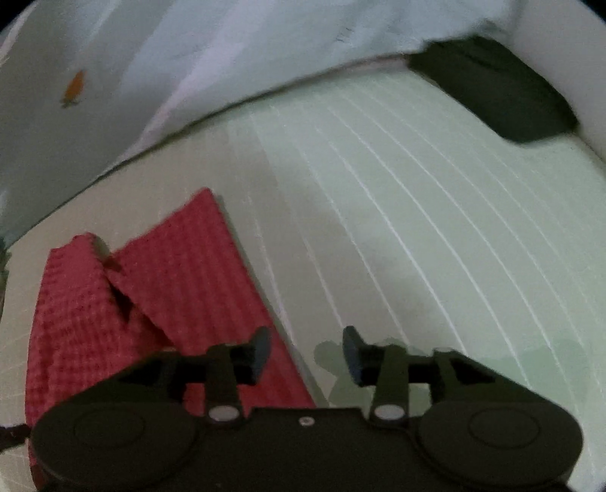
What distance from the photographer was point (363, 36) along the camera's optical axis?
35.4 centimetres

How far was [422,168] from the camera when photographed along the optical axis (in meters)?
0.287

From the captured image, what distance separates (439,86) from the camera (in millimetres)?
405

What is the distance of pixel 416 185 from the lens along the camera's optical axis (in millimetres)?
274

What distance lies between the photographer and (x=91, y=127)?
12.87 inches

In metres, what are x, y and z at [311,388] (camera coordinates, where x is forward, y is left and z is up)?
(0.186, -0.002, -0.088)

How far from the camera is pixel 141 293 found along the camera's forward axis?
226mm

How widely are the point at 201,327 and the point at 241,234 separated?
0.328 ft

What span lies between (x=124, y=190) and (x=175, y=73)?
19.8cm

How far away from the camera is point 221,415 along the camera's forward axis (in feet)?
0.178

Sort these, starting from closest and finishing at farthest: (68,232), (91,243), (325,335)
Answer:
(325,335)
(91,243)
(68,232)

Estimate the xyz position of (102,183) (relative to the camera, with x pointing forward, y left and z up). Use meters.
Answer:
(0.388, 0.368, 0.143)

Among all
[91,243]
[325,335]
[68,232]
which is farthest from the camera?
[68,232]

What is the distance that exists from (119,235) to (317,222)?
10.07 inches

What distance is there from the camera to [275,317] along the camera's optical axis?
0.219 metres

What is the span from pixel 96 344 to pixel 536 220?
18.45 inches

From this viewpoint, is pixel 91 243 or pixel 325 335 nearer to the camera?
pixel 325 335

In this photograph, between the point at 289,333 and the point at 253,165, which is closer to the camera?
the point at 289,333

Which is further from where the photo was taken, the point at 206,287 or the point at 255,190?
the point at 255,190

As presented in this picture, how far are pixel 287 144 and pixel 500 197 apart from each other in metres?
0.268

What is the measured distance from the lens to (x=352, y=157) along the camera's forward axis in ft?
1.020

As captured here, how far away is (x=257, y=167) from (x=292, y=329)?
207 millimetres

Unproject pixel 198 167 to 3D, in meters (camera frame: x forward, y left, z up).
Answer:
(0.346, 0.149, 0.130)
